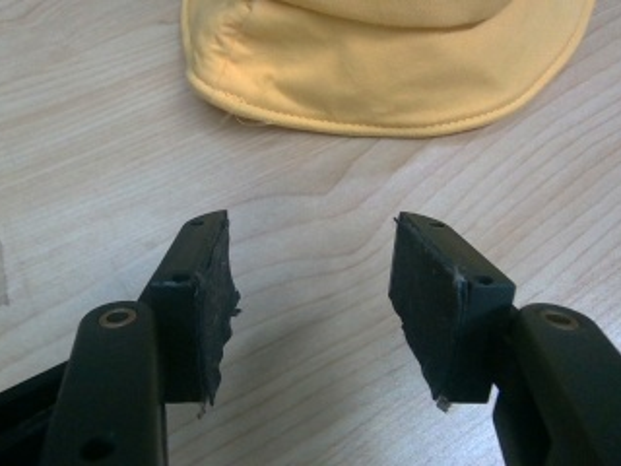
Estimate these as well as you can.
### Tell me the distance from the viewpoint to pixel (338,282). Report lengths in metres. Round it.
0.15 m from the camera.

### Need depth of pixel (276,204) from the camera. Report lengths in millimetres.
It's roughly 158 mm from the lens.

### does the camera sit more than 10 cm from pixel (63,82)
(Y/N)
Y

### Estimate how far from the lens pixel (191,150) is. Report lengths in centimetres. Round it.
I'd say 16 cm.

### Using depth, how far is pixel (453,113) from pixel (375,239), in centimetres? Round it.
approx 6 cm

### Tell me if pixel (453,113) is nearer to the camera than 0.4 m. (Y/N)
Y

